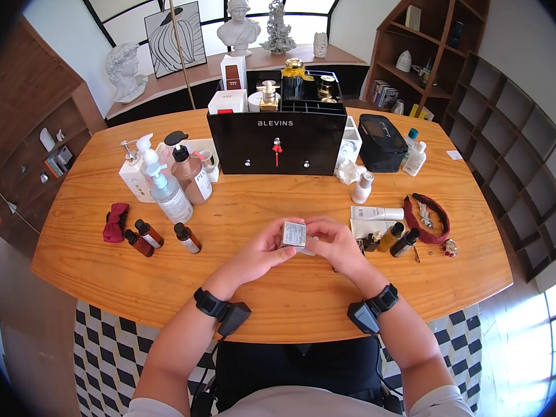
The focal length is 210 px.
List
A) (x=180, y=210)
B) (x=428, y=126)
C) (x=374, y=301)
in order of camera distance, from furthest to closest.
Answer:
1. (x=428, y=126)
2. (x=180, y=210)
3. (x=374, y=301)

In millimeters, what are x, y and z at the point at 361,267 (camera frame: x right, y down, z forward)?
(135, 96, 319)

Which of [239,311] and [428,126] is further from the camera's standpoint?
[428,126]

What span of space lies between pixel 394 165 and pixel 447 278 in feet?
1.164

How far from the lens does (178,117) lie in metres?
0.791

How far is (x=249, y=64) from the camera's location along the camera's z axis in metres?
1.992

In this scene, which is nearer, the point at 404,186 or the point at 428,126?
the point at 404,186

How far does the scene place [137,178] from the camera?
44.7 cm

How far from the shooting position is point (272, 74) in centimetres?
51.7

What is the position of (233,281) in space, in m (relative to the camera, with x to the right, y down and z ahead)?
(-0.076, 0.122, 0.339)

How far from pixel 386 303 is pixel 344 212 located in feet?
0.818

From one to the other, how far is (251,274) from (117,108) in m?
2.153

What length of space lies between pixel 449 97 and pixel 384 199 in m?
2.168

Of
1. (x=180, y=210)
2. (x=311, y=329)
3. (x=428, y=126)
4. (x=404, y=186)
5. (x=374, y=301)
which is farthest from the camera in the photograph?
(x=428, y=126)

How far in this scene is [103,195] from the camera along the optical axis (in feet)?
1.754

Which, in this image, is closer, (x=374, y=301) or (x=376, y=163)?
(x=374, y=301)

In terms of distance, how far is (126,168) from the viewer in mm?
429

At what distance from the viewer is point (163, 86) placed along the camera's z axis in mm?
1536

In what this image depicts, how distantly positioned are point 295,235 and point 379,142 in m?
0.367

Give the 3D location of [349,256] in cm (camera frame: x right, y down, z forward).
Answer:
(11.3, 7.7, 32.3)

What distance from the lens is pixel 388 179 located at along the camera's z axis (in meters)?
0.559

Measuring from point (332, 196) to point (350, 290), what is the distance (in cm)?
23.6

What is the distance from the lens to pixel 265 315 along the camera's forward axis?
0.375 m
